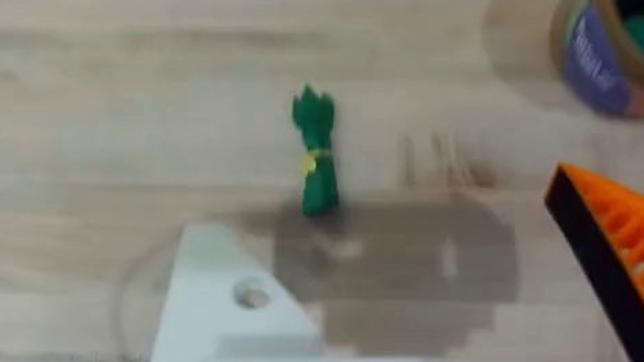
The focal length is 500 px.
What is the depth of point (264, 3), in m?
0.455
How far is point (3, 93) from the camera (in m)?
0.439
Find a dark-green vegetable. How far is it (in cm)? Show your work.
Position in the image: (317, 153)
Edges: (311, 87), (319, 215)
Apparent size = √((319 - 311)² + (215 - 87)²) = 128 px
Real size ≈ 11.1 cm
Depth = focal length · real size / apparent size = 500 · 11.1 / 128 = 43.4 cm
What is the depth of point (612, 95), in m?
0.379
